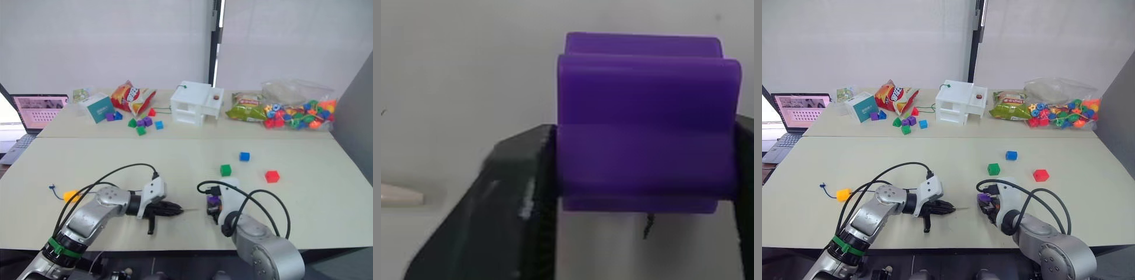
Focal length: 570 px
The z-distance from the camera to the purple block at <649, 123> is 9 cm.
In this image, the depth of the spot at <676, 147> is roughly 9 cm.
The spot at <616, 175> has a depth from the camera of 9 cm.
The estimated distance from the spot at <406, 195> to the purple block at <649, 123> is 5 cm.
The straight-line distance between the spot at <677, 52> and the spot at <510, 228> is 5 cm.
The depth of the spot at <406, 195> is 12 cm.
